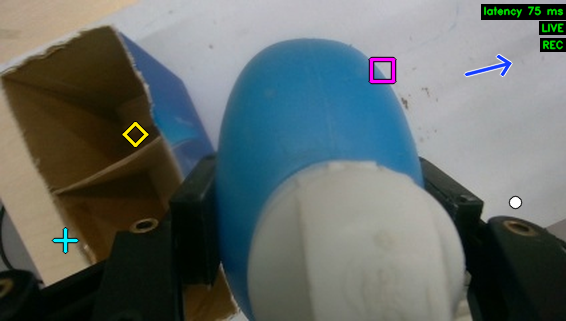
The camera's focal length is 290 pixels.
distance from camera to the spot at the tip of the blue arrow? 38.8 cm.
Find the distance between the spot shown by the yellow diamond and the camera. 38.0 cm.
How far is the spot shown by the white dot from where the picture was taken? 39.8 cm.
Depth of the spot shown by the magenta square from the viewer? 38.6 cm.
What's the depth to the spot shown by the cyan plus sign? 40.6 cm.
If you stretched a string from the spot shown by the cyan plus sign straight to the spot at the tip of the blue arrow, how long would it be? 66.0 cm.
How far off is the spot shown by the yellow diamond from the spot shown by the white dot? 52.5 cm.
